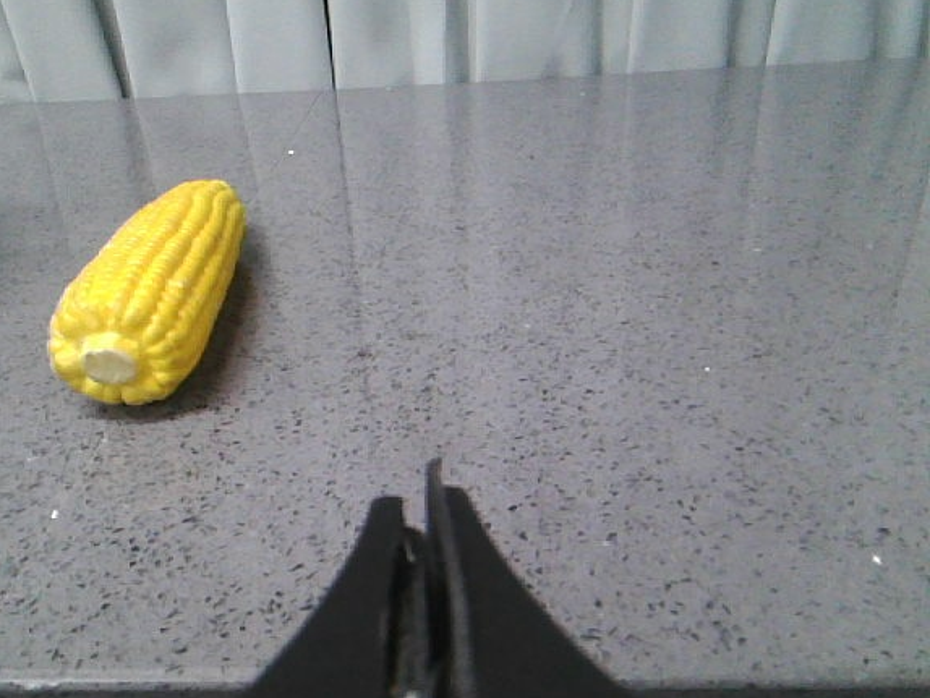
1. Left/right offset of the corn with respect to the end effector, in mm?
left: 95
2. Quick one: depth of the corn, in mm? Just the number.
263
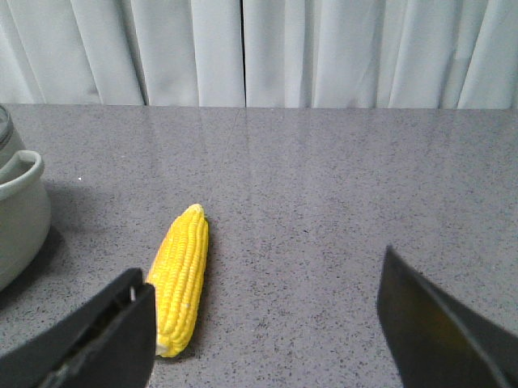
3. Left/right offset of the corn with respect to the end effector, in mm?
left: 74
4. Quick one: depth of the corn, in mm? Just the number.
346
